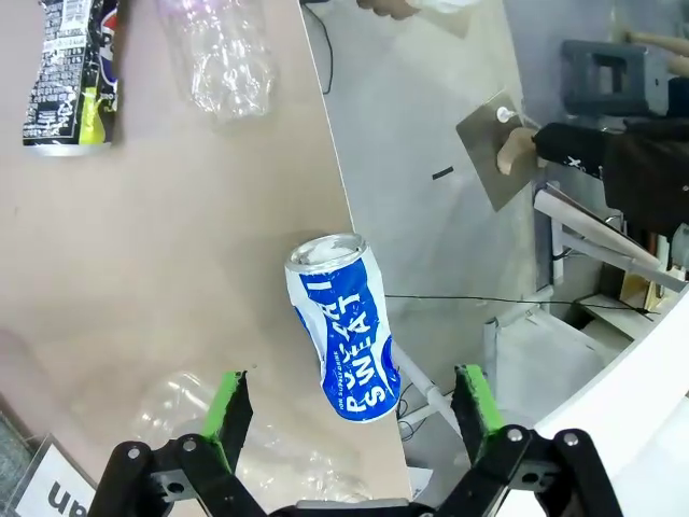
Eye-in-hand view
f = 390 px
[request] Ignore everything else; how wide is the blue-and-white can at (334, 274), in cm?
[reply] approx. 4.9 cm
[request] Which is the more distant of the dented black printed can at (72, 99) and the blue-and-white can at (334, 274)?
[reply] the blue-and-white can
